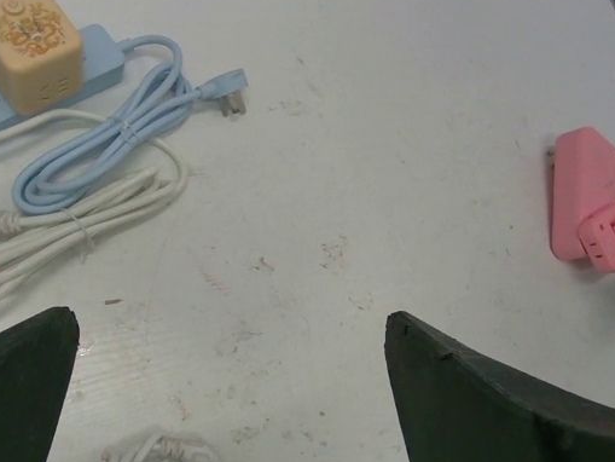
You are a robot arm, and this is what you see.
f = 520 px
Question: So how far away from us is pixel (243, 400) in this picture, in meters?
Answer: 0.391 m

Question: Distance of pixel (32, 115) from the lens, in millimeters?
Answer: 381 mm

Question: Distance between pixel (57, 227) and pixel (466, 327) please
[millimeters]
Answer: 362 mm

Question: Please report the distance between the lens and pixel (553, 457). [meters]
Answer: 0.069 m

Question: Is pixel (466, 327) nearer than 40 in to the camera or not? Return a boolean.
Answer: True

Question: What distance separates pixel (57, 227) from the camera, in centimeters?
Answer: 35.1 cm

